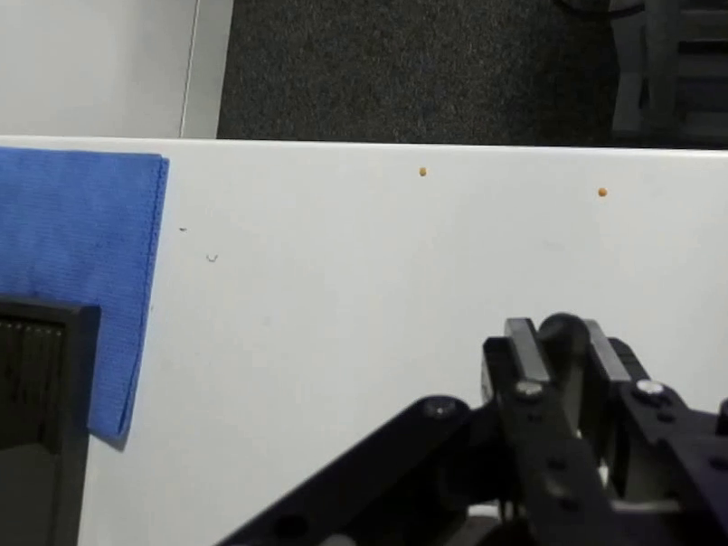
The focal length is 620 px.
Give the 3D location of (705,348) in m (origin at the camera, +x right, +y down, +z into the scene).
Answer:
(0.162, 0.036, 0.278)

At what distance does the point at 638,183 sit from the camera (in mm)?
298

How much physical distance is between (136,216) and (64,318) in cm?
8.3

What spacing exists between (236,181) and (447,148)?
0.468 ft

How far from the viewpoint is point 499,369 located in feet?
0.452

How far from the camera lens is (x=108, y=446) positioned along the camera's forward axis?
0.438 meters

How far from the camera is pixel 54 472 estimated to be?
0.428 meters

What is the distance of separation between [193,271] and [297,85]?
1158 mm

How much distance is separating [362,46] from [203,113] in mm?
419

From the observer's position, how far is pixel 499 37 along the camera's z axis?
1.273 meters

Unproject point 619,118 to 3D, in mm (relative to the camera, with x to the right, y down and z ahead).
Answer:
(455, -275, 1065)

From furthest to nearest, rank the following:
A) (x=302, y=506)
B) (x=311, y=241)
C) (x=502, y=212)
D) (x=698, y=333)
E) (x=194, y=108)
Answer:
(x=194, y=108)
(x=311, y=241)
(x=502, y=212)
(x=698, y=333)
(x=302, y=506)

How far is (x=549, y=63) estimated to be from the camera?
4.001 feet

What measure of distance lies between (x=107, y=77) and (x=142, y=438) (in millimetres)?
1097

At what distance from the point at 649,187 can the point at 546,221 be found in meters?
0.053

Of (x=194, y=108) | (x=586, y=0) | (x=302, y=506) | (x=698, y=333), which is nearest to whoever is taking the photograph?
(x=302, y=506)

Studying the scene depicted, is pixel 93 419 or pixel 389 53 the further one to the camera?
pixel 389 53

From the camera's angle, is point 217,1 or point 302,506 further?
point 217,1

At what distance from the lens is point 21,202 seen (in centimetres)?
49.1

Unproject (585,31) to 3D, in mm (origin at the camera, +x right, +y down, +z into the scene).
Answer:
(439, -479, 1193)

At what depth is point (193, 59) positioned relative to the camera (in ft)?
4.940

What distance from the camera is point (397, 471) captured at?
0.100m
